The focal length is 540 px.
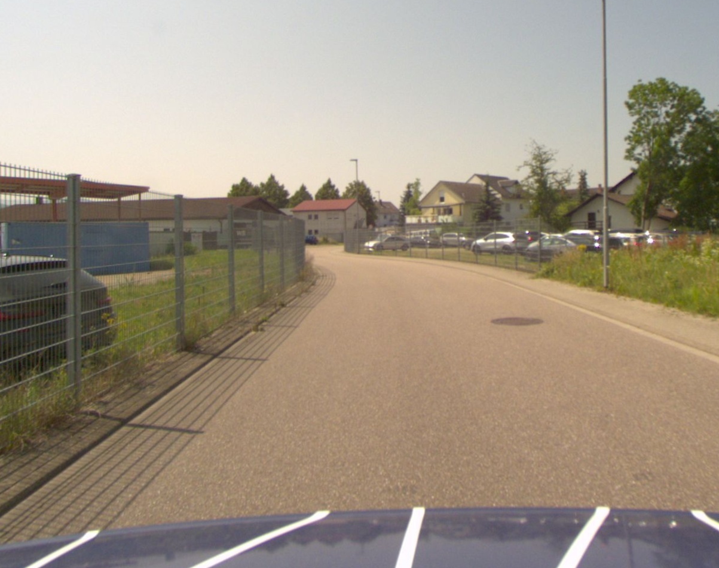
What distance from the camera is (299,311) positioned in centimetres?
1235

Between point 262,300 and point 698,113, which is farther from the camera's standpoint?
point 698,113

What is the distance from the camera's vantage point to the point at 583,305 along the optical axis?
11.2 metres

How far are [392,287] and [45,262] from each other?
1901 centimetres

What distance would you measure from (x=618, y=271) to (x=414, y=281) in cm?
744

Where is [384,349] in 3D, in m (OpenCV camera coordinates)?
(0.41, 0.93, 7.98)

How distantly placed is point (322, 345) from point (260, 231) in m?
4.77

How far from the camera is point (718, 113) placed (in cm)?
4591

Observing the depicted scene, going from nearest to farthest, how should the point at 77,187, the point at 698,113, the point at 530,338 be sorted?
the point at 530,338 < the point at 77,187 < the point at 698,113

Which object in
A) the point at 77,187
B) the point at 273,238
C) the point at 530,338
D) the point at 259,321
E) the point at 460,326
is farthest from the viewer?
the point at 77,187

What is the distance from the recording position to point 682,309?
9.00 meters

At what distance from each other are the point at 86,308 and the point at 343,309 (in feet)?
24.2

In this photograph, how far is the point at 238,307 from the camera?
416 inches

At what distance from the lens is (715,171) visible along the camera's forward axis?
153ft

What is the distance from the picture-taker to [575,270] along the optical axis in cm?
1553

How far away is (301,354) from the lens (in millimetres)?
7965

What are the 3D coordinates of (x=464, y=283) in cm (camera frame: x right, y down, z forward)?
(351, -4, 1743)

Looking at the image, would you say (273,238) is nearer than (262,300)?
No

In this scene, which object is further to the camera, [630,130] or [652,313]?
[630,130]

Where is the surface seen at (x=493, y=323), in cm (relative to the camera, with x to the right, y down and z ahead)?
(243, 69, 951)

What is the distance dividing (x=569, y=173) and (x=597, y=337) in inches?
2238

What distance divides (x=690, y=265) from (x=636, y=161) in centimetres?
4513

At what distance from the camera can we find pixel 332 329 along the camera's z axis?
989 centimetres
